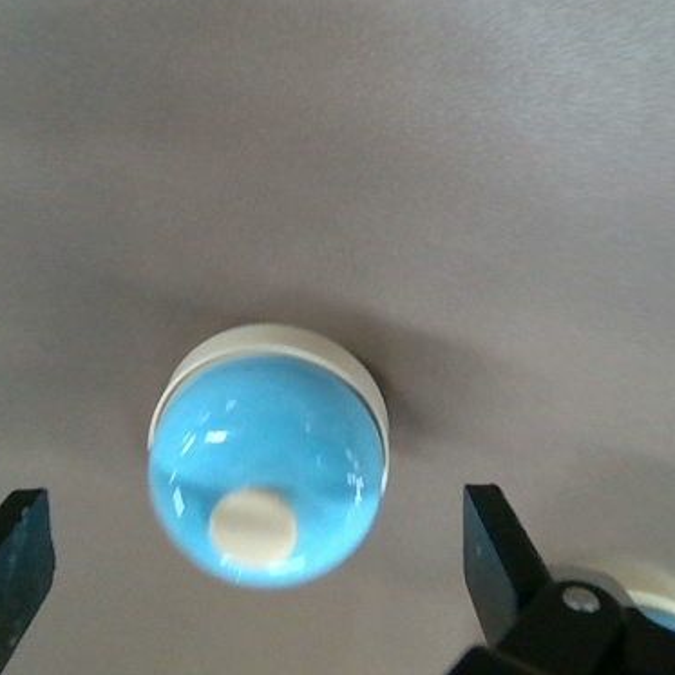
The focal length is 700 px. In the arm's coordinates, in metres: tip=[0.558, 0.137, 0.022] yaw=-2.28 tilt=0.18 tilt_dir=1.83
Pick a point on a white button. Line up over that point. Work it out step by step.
White button: at (256, 522)
Spot straight below the gripper: (256, 498)
Gap right in the image: about 0.002 m
Gap up in the image: about 0.003 m
Image right, in the arm's axes = (cos(yaw), sin(yaw)) = (cos(-2.28), sin(-2.28)) = (-0.651, -0.759)
Image up, in the arm's axes = (-sin(yaw), cos(yaw)) = (0.759, -0.651)
Move = gap right * image right + gap up * image up = 0.002 * (-0.651, -0.759) + 0.003 * (0.759, -0.651) = (0.001, -0.003) m
Goal = tip + move = (0.558, 0.137) + (0.001, -0.003) = (0.559, 0.134) m
Distance to move = sqrt(0.001^2 + (-0.003)^2) = 0.003 m
Already lined up (within 0.02 m)? 0.003 < 0.02, so yes
